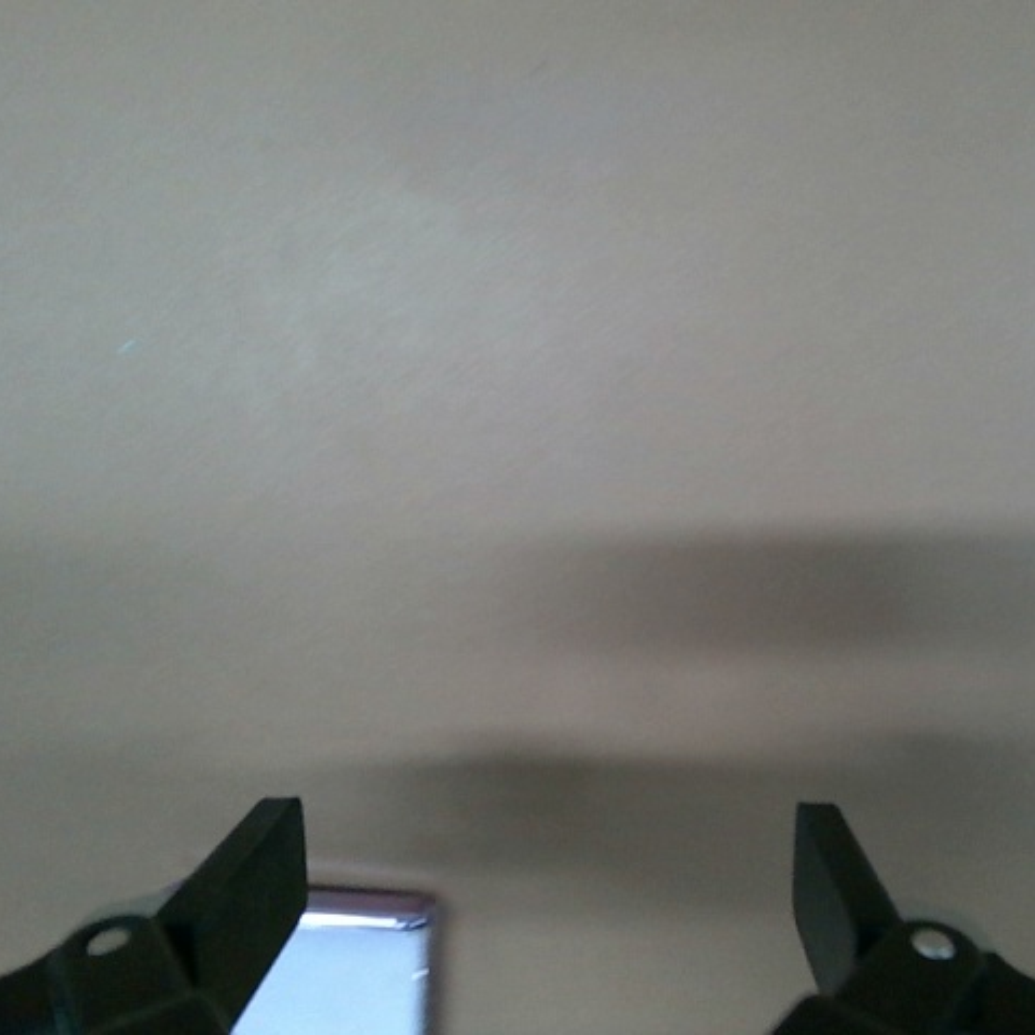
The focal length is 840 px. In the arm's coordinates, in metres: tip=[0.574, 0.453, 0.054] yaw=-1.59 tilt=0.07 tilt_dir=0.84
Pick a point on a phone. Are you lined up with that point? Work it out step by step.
Phone: at (352, 971)
Where the gripper would land: (583, 727)
Error right in the picture ≈ -0.062 m
Error up in the picture ≈ -0.063 m
Picture right, in the arm's axes = (cos(yaw), sin(yaw)) = (cos(-1.59), sin(-1.59)) = (-0.019, -1.000)
Picture up, in the arm's axes = (-sin(yaw), cos(yaw)) = (1.000, -0.019)
Move = error right × picture right + error up × picture up = -0.062 × (-0.019, -1.000) + (-0.063) × (1.000, -0.019) = (-0.062, 0.063) m
Goal = tip + move = (0.574, 0.453) + (-0.062, 0.063) = (0.512, 0.516) m
Length of the move = √((-0.062)² + 0.063²) = 0.088 m
Lined up (within 0.02 m)? 0.088 ≥ 0.02, so no
